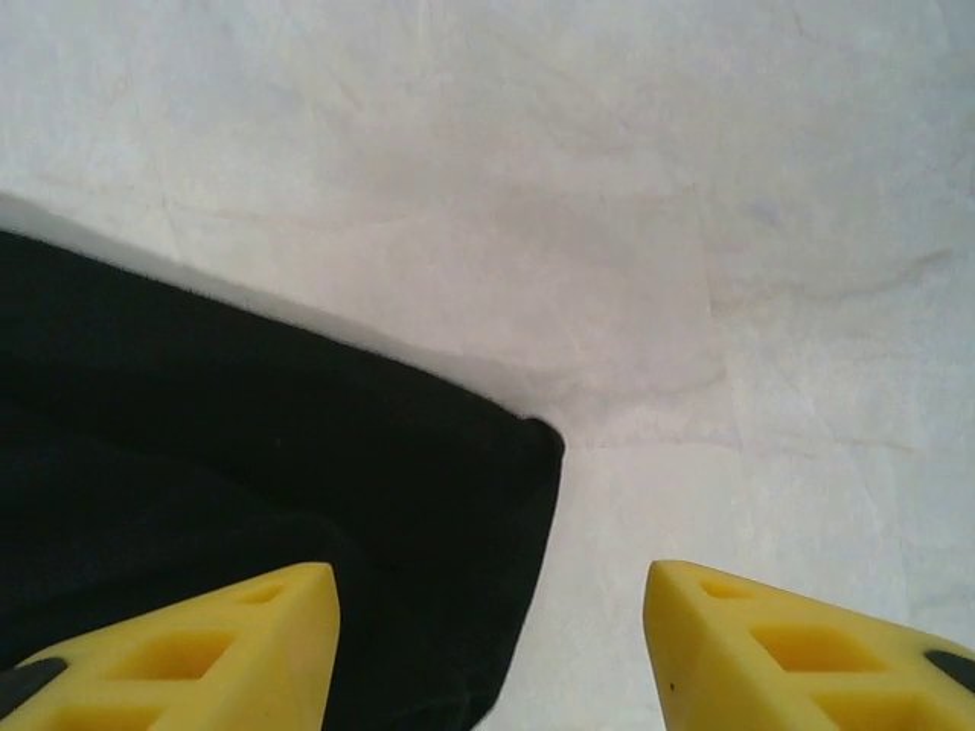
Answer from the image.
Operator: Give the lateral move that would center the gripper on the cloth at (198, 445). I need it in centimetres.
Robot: Maybe 7.3 centimetres left.
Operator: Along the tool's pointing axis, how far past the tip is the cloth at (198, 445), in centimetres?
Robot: Around 5.9 centimetres to go.
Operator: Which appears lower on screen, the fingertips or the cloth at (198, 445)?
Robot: In the picture, the fingertips appear lower than the cloth at (198, 445).
